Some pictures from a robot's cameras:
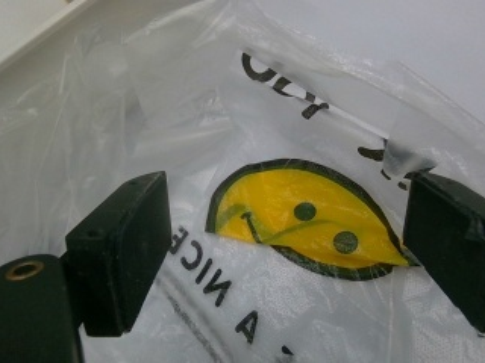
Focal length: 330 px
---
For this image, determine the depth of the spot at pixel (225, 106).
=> 21.0 centimetres
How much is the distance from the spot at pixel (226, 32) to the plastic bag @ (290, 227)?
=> 9.9 centimetres
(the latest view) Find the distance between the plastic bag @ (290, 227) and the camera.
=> 17.4 centimetres
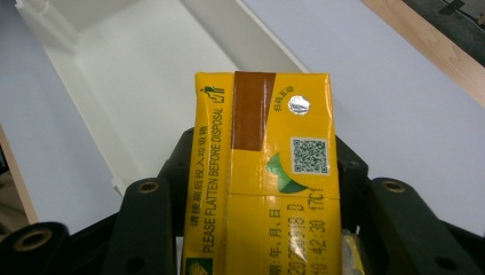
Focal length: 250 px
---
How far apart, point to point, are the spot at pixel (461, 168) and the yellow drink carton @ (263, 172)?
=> 31.0 centimetres
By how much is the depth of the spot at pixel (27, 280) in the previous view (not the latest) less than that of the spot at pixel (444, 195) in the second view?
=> 19.8 centimetres
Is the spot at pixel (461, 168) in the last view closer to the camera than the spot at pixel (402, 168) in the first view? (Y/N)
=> N
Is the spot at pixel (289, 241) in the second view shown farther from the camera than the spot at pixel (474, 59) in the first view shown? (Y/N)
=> N
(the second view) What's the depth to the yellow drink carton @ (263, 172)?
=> 7.3 centimetres
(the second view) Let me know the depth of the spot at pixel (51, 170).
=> 28.5 centimetres
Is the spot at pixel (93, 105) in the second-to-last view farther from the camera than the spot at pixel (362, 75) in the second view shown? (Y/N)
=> N
